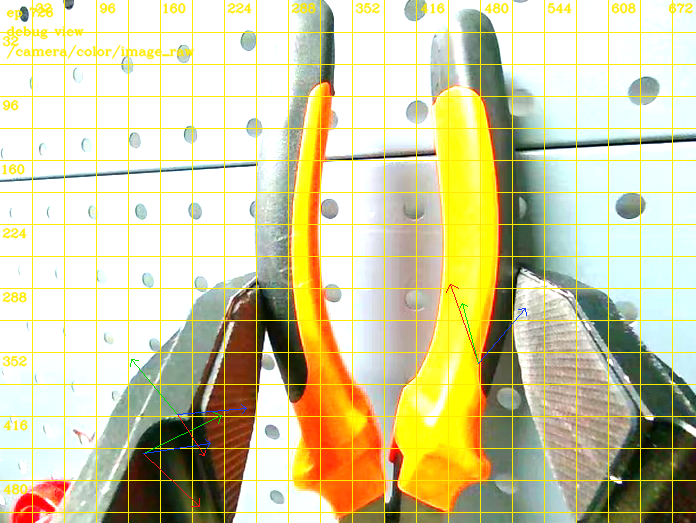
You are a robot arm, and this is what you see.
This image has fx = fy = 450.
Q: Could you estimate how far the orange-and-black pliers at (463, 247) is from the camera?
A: ~87 millimeters
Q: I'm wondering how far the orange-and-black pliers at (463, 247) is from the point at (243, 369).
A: ~46 millimeters
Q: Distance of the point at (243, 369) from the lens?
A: ~75 millimeters
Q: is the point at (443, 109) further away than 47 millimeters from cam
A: Yes
